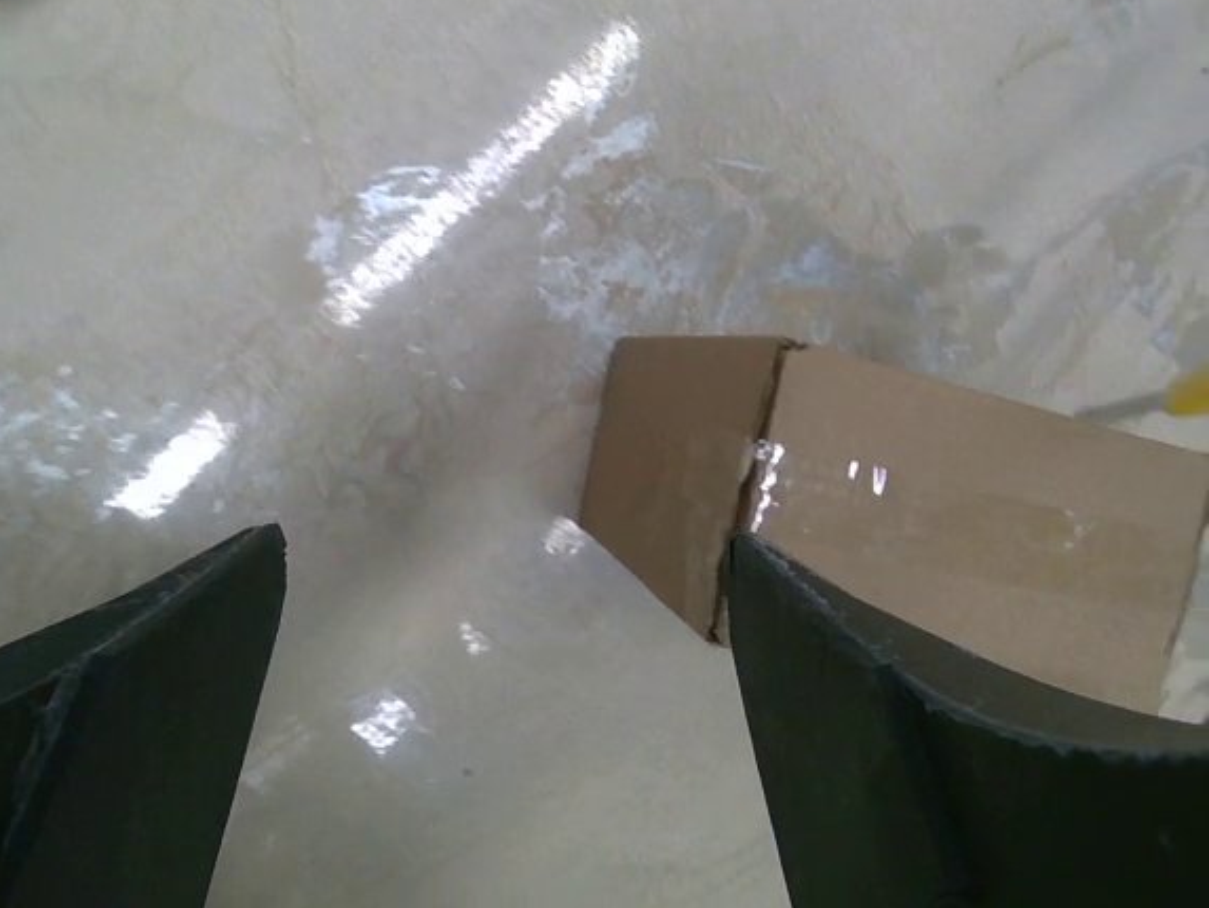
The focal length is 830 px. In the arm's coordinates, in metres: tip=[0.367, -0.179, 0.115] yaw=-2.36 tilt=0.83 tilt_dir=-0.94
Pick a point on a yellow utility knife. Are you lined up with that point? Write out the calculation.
Yellow utility knife: at (1169, 404)
Going straight down, the gripper lands at: (459, 486)
Error right in the picture ≈ 0.262 m
Error up in the picture ≈ 0.027 m
Picture right, in the arm's axes = (cos(yaw), sin(yaw)) = (cos(-2.36), sin(-2.36)) = (-0.710, -0.704)
Picture up, in the arm's axes = (-sin(yaw), cos(yaw)) = (0.704, -0.710)
Move = error right * picture right + error up * picture up = 0.262 * (-0.710, -0.704) + 0.027 * (0.704, -0.710) = (-0.167, -0.204) m
Target = tip + move = (0.367, -0.179) + (-0.167, -0.204) = (0.200, -0.383) m
Length of the move = sqrt((-0.167)^2 + (-0.204)^2) = 0.264 m
Lined up (within 0.02 m)? 0.264 >= 0.02, so no
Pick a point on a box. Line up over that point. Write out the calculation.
Box: at (1032, 533)
Going straight down, the gripper lands at: (459, 486)
Error right in the picture ≈ 0.112 m
Error up in the picture ≈ 0.000 m
Picture right, in the arm's axes = (cos(yaw), sin(yaw)) = (cos(-2.36), sin(-2.36)) = (-0.710, -0.704)
Picture up, in the arm's axes = (-sin(yaw), cos(yaw)) = (0.704, -0.710)
Move = error right * picture right + error up * picture up = 0.112 * (-0.710, -0.704) + 0.000 * (0.704, -0.710) = (-0.080, -0.079) m
Target = tip + move = (0.367, -0.179) + (-0.080, -0.079) = (0.287, -0.258) m
Length of the move = sqrt((-0.080)^2 + (-0.079)^2) = 0.112 m
Lined up before moving (within 0.02 m)? 0.112 >= 0.02, so no
